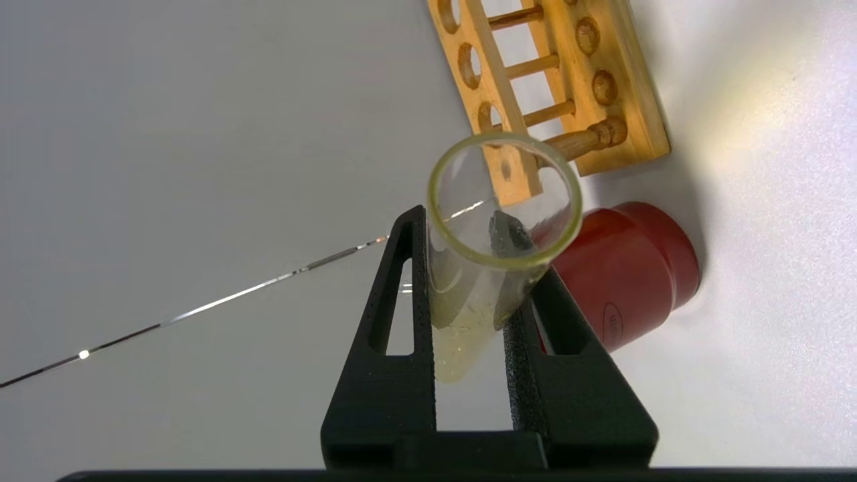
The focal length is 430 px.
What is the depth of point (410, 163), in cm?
42.0
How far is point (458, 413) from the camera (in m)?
0.43
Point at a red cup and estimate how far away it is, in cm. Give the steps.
Pixel: (626, 266)
Edge pixels: (594, 211), (664, 320)
Size in pixels = sqrt((664 - 594)^2 + (320 - 211)^2) = 130 px
True size ≈ 7.0 cm
Depth = focal length * true size / size in pixels = 430 * 7.0 / 130 = 23.2 cm
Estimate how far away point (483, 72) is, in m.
0.20
